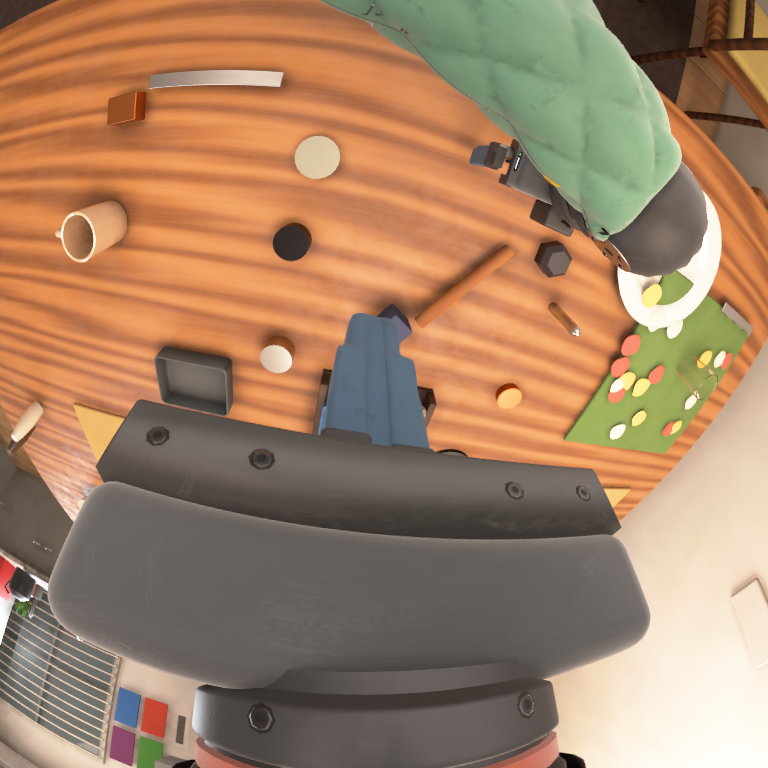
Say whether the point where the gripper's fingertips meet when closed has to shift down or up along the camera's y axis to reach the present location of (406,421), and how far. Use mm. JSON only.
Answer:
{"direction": "down", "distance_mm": 32}

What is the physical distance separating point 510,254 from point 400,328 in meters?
0.175

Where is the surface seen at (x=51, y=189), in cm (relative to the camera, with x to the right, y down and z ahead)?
(-52.1, -30.5, 30.2)

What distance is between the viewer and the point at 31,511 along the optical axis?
1794mm

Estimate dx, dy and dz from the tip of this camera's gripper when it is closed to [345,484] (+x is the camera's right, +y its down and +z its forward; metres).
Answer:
(-0.001, 0.039, -0.092)

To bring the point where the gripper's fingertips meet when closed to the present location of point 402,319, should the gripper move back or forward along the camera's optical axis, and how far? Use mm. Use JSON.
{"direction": "forward", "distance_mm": 295}

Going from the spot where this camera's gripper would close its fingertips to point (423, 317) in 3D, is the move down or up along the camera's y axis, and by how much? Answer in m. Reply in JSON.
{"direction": "up", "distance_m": 0.067}

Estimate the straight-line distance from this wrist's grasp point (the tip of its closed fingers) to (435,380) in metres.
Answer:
0.410

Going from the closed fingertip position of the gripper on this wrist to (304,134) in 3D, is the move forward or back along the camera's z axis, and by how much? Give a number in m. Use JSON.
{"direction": "forward", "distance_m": 0.177}

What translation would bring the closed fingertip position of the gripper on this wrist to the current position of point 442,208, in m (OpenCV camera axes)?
(0.079, -0.196, 0.239)

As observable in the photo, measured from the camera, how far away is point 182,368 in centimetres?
51.6

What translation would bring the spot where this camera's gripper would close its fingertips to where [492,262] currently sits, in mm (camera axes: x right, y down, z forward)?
(146, -135, 264)

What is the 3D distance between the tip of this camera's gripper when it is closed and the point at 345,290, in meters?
0.325

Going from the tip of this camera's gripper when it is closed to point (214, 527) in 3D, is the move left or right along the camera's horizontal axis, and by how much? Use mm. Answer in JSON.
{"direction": "left", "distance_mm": 19}

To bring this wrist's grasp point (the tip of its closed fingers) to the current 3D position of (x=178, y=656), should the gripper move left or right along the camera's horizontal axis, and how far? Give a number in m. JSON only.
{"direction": "left", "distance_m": 0.020}

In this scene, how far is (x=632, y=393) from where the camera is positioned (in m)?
0.563

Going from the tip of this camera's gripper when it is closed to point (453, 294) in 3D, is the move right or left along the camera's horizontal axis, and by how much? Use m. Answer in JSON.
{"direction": "right", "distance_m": 0.097}

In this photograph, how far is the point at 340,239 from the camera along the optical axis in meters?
0.412
